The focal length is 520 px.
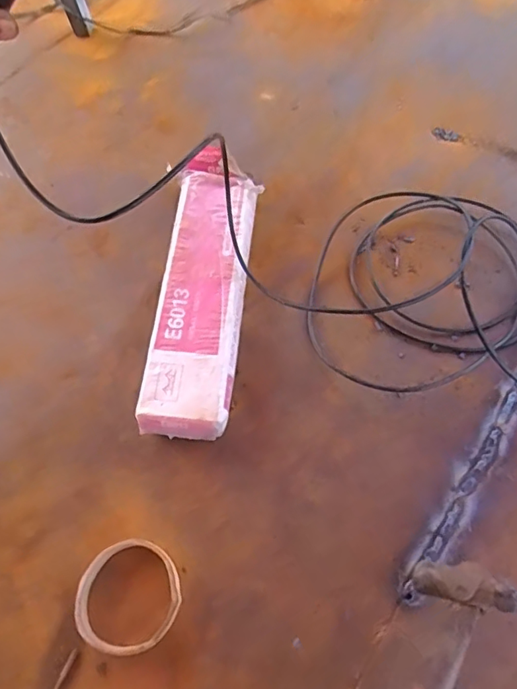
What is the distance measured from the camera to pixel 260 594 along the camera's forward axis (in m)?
0.46

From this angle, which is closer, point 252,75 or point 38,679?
point 38,679

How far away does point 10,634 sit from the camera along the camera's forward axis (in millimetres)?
448

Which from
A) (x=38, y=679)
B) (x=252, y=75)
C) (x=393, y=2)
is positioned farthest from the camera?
(x=393, y=2)

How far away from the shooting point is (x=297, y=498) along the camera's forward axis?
1.593ft

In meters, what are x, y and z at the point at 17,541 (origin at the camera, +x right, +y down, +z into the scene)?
(-0.222, 0.181, 0.478)

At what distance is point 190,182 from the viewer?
61.7 centimetres

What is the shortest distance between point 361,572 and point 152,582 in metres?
0.19

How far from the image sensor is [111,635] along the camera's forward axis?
454 mm

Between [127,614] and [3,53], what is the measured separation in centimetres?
75.1

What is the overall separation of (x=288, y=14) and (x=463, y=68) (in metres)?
0.28

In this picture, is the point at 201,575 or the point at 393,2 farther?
the point at 393,2

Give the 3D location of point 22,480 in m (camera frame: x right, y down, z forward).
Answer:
(-0.227, 0.130, 0.497)

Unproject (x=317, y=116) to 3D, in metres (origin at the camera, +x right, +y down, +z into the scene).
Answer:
(0.081, -0.316, 0.718)

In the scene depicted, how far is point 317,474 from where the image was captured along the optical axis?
494 mm

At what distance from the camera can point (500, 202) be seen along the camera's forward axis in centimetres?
65.3

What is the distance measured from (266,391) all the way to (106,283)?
0.23m

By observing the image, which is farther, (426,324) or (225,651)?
(426,324)

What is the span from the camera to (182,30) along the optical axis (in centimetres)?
78.1

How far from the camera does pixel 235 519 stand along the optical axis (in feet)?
1.59

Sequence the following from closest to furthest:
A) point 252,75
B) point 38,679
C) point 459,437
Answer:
point 38,679 < point 459,437 < point 252,75

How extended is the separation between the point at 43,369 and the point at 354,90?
1.832ft

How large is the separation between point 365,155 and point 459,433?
0.39m
